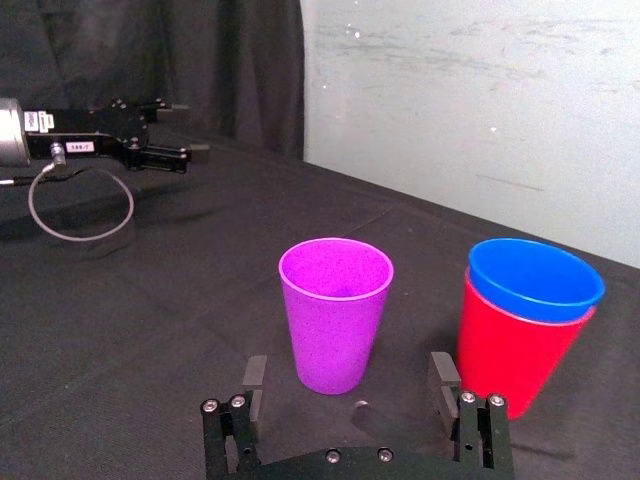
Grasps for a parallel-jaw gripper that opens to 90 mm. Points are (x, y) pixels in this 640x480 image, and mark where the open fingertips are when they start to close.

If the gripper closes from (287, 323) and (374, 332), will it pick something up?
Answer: No

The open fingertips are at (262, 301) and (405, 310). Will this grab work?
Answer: Yes

